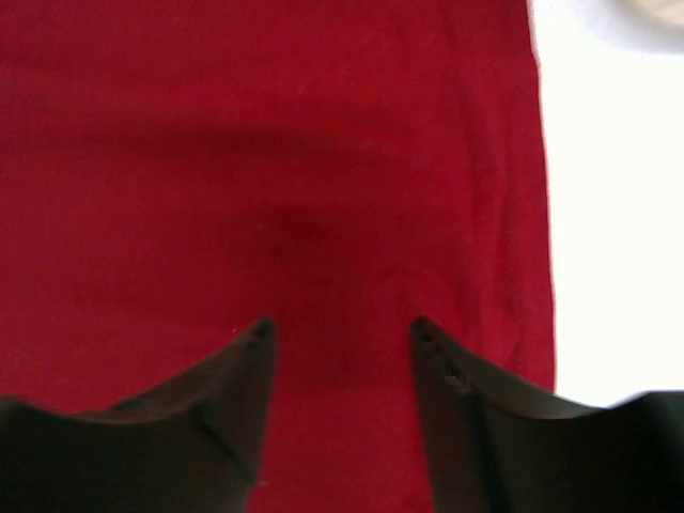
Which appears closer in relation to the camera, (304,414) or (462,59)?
(462,59)

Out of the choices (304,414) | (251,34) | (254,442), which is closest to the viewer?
(254,442)

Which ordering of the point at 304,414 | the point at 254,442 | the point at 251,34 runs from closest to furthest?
1. the point at 254,442
2. the point at 251,34
3. the point at 304,414

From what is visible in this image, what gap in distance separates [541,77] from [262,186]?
0.445 feet

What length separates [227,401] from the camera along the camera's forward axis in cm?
8.7

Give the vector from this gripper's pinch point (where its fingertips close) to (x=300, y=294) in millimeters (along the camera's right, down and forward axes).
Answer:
(-21, -6, 60)

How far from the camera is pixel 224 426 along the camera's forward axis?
85mm

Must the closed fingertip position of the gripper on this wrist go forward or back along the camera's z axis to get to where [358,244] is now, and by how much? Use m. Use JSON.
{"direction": "forward", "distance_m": 0.053}

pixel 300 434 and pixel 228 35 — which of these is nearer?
pixel 228 35

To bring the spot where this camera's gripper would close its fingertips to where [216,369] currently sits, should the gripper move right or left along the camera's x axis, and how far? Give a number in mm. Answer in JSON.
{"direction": "left", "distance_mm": 27}

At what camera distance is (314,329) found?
8.37 inches

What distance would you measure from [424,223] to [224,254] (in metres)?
0.098

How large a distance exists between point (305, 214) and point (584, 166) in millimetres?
133

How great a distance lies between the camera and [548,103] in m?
0.190

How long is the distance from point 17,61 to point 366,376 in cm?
21.9

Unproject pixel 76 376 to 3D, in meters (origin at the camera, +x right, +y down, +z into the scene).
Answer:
(-0.145, 0.063, 0.222)

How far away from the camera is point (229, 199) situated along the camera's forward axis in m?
0.198

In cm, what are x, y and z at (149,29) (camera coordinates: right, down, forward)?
(-8.7, -10.1, 18.2)

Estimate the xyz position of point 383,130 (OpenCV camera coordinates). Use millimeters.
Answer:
(16, -58, 191)

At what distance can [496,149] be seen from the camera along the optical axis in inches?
7.57

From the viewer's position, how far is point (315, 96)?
0.616 ft

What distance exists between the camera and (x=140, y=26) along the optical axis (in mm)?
181

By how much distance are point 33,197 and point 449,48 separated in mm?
207

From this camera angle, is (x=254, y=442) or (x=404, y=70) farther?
(x=404, y=70)

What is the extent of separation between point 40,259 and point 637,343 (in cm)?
30.7

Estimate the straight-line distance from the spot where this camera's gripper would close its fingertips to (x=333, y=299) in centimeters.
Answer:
6.0

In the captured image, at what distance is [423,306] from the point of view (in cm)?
20.9
